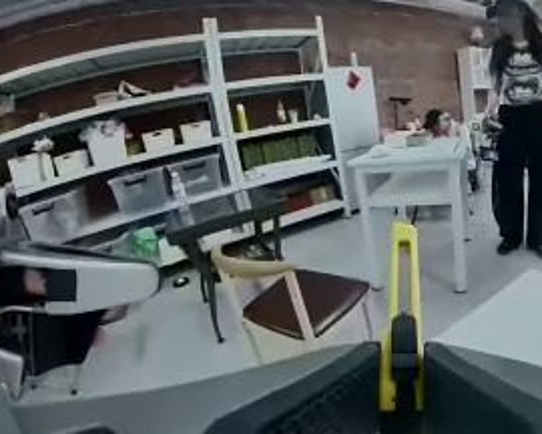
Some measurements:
Say whether the point at (173, 65) sits closer to the lens than the point at (191, 330) does. no
Judging from the image, how far is the point at (320, 13) from the point at (191, 330), in metres? approx. 3.44 m
How far does the camera sit from the point at (342, 145), in metres? approx. 2.92 m
